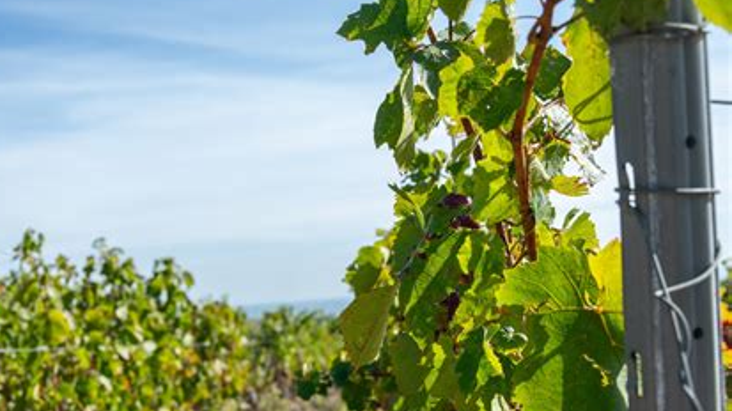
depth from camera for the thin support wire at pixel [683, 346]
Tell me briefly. Approximately 110 centimeters.
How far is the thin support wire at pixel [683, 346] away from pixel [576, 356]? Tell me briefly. Estimated: 15 centimeters.
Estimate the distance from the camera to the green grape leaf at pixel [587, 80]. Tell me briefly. I'd estimate 124 centimeters.
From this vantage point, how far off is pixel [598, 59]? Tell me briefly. Its depth is about 123 centimeters.
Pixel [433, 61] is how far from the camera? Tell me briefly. The depth is 137 centimeters.
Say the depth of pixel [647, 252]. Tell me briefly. I'd say 111 centimeters.
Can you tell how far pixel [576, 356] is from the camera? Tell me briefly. It's roughly 124 centimeters from the lens.
